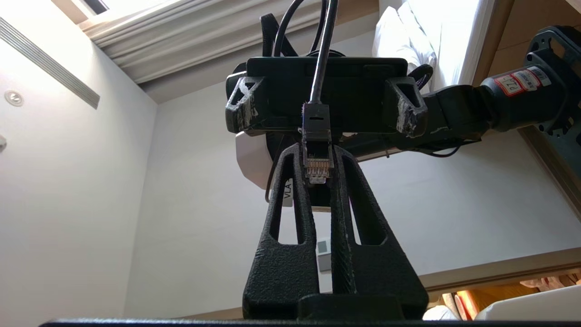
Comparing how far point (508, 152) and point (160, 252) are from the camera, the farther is point (160, 252).
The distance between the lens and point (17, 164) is 1.52m.
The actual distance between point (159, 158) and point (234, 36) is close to 1.18m.
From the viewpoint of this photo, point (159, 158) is 2.45m away.
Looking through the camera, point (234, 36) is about 2.38m away.
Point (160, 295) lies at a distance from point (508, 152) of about 2.23m.
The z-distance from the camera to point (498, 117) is 0.42m.
